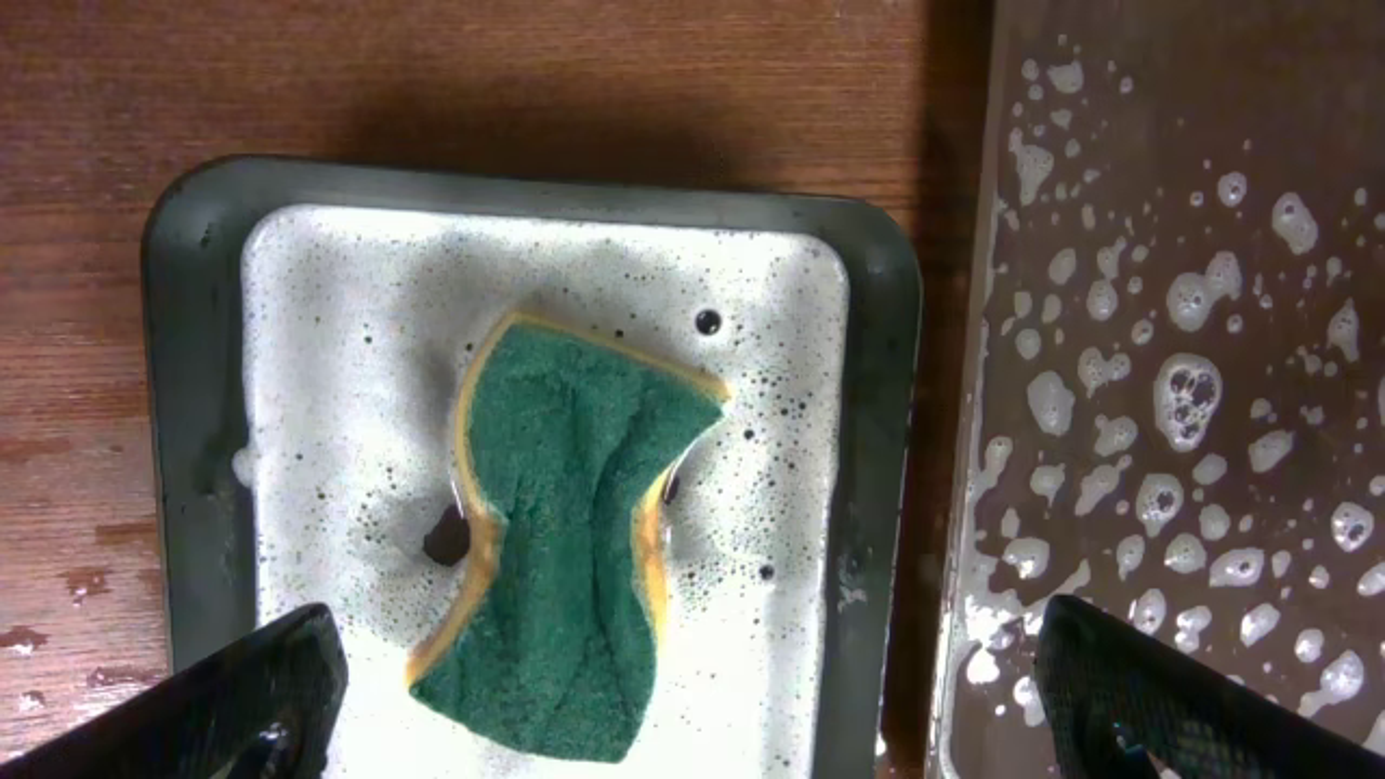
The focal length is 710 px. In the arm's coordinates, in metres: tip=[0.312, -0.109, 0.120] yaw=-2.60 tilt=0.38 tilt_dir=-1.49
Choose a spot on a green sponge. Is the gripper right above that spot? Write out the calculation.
Green sponge: pixel (585, 414)
Spot straight below the gripper: (631, 474)
Error right in the image ≈ -0.012 m
Error up in the image ≈ 0.017 m
Image right, in the arm's axes = (cos(yaw), sin(yaw)) = (cos(-2.60), sin(-2.60)) = (-0.857, -0.516)
Image up, in the arm's axes = (-sin(yaw), cos(yaw)) = (0.516, -0.857)
Move = error right × image right + error up × image up = -0.012 × (-0.857, -0.516) + 0.017 × (0.516, -0.857) = (0.019, -0.008) m
New position = tip + move = (0.312, -0.109) + (0.019, -0.008) = (0.331, -0.117) m
Distance to move = √(0.019² + (-0.008)²) = 0.021 m
Lined up (within 0.02 m)? 0.021 ≥ 0.02, so no
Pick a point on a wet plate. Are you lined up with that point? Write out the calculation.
Wet plate: pixel (377, 288)
Spot straight below the gripper: (631, 474)
Error right in the image ≈ -0.070 m
Error up in the image ≈ 0.049 m
Image right, in the arm's axes = (cos(yaw), sin(yaw)) = (cos(-2.60), sin(-2.60)) = (-0.857, -0.516)
Image up, in the arm's axes = (-sin(yaw), cos(yaw)) = (0.516, -0.857)
Move = error right × image right + error up × image up = -0.070 × (-0.857, -0.516) + 0.049 × (0.516, -0.857) = (0.085, -0.006) m
New position = tip + move = (0.312, -0.109) + (0.085, -0.006) = (0.397, -0.115) m
Distance to move = √(0.085² + (-0.006)²) = 0.085 m
Lined up (within 0.02 m)? 0.085 ≥ 0.02, so no
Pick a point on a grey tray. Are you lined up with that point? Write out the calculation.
Grey tray: pixel (219, 202)
Spot straight below the gripper: (631, 474)
Error right in the image ≈ -0.100 m
Error up in the image ≈ 0.069 m
Image right, in the arm's axes = (cos(yaw), sin(yaw)) = (cos(-2.60), sin(-2.60)) = (-0.857, -0.516)
Image up, in the arm's axes = (-sin(yaw), cos(yaw)) = (0.516, -0.857)
Move = error right × image right + error up × image up = -0.100 × (-0.857, -0.516) + 0.069 × (0.516, -0.857) = (0.121, -0.008) m
New position = tip + move = (0.312, -0.109) + (0.121, -0.008) = (0.433, -0.117) m
Distance to move = √(0.121² + (-0.008)²) = 0.121 m
Lined up (within 0.02 m)? 0.121 ≥ 0.02, so no
